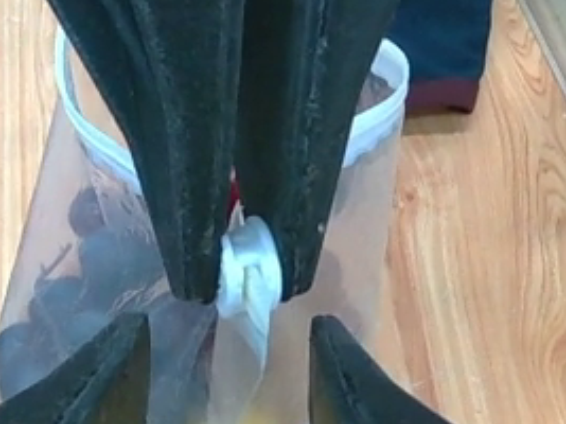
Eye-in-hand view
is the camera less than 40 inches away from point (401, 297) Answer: Yes
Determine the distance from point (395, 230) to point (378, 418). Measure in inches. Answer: 14.8 inches
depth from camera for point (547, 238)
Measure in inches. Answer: 19.1 inches
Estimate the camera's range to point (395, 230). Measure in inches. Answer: 18.4 inches
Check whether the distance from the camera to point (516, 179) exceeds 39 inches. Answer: No
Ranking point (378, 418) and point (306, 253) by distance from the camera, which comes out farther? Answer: Point (306, 253)
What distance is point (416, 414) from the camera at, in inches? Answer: 3.8 inches
